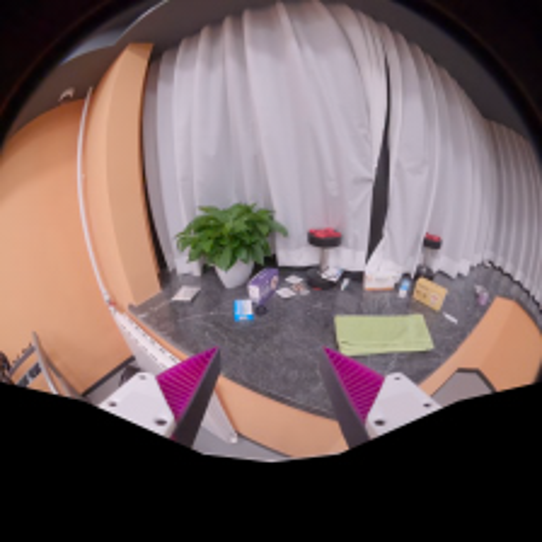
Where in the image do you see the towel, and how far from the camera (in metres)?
(383, 335), 0.657 metres

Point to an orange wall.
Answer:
(61, 231)

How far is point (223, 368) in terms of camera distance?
0.600 metres

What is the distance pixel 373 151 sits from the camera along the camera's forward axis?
2.418 ft

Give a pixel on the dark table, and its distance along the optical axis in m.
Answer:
(291, 364), 0.613 m

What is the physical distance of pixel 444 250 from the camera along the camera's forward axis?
0.996m

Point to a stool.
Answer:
(325,248)

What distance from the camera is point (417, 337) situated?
61.1 centimetres

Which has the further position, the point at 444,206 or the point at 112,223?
the point at 444,206

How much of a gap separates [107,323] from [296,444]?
1.614 meters

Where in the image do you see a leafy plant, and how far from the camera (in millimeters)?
(231, 235), 831 millimeters

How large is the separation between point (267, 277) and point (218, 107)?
2.738 feet

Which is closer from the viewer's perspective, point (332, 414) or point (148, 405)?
point (148, 405)

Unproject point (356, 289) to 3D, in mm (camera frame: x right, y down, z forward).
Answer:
(422, 93, 983)

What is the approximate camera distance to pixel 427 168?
0.685 metres

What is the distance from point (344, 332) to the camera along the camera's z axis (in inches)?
27.37

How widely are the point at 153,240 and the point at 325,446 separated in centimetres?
141.9

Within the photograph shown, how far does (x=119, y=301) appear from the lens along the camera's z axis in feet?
3.347

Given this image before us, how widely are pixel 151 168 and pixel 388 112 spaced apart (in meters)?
1.227

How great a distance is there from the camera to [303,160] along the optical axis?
80.4cm

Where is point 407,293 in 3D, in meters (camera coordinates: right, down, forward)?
(0.688, 0.120, 0.904)

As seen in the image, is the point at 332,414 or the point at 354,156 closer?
the point at 332,414
